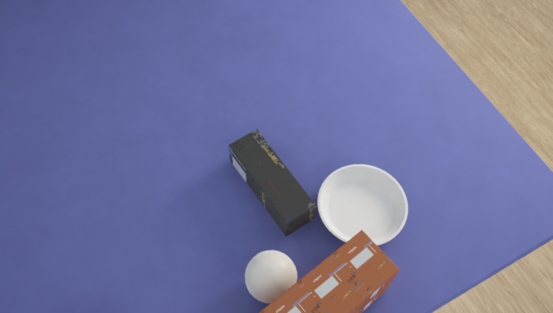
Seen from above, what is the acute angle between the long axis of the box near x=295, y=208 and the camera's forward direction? 37°
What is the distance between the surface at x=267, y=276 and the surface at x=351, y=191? 18.8 centimetres
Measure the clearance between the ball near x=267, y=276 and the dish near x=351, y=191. 6.7 centimetres
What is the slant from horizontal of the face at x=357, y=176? 49°
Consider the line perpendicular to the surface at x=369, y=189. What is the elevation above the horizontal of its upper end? 90°
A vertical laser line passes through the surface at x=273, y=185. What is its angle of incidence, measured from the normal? 0°
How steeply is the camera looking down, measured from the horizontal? 61°
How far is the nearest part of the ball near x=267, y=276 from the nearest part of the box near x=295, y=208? 3.5 centimetres
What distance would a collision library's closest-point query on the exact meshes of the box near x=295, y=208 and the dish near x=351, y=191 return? 0.5 centimetres
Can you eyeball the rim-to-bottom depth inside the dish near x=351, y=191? 1.7 centimetres
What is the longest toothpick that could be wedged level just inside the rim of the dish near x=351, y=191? 11.3 centimetres
